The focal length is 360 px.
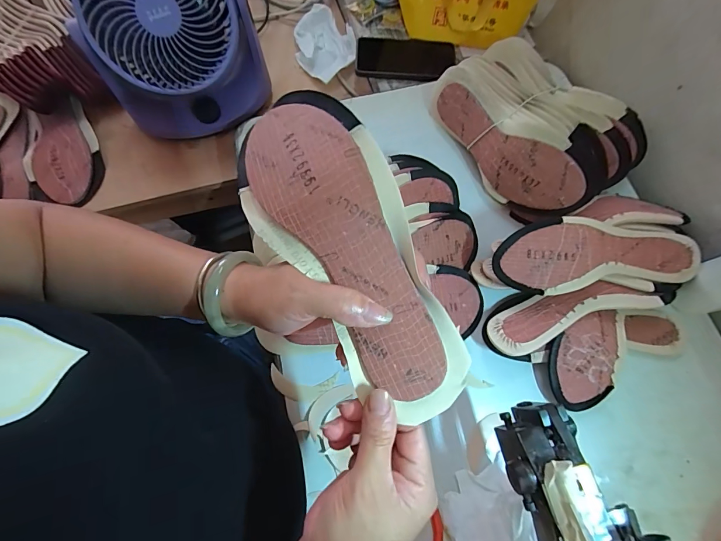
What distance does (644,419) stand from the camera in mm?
399

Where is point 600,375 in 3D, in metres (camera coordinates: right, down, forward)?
(0.257, 0.113, 0.388)

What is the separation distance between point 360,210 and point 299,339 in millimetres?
232

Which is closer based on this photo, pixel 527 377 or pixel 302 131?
pixel 302 131

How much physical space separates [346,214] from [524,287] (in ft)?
0.816

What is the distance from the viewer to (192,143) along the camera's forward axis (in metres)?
0.574

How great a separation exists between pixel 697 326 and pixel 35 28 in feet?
3.276

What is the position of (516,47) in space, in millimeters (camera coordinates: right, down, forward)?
(220, -315, 511)

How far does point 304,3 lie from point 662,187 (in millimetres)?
655

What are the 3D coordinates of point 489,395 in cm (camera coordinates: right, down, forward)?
(14.5, 14.1, 40.7)

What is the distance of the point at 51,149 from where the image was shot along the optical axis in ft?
1.733

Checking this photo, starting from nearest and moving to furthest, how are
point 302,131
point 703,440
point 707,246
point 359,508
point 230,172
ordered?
point 359,508 < point 302,131 < point 703,440 < point 707,246 < point 230,172

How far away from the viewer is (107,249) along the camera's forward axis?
28.8 centimetres

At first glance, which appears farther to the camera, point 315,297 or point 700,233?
point 700,233

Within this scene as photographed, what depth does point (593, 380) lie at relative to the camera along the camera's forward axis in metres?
0.387

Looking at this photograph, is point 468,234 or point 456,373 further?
point 468,234

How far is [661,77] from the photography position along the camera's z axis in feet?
1.473

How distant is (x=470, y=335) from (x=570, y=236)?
0.498 feet

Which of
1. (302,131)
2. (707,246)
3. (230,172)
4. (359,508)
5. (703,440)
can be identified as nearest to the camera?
(359,508)

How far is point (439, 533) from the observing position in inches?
13.94

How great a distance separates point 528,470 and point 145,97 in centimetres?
63.2

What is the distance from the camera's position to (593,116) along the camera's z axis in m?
0.443

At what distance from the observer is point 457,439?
0.396 meters
